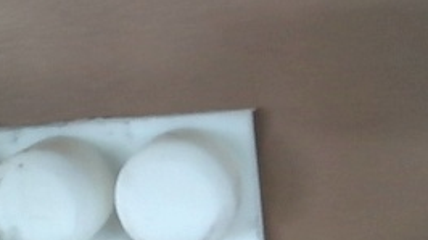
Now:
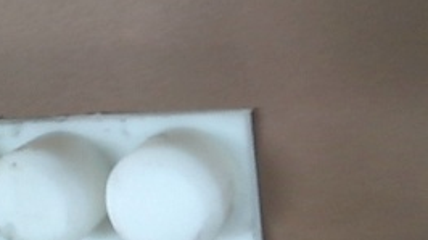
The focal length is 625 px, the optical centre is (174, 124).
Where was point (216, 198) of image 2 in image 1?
moved
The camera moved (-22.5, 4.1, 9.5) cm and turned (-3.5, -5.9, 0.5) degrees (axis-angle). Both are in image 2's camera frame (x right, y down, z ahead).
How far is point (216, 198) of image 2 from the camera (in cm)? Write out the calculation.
Match in image 1: it moved, so can't triangulate
Estimated depth ≈ 13.3 cm
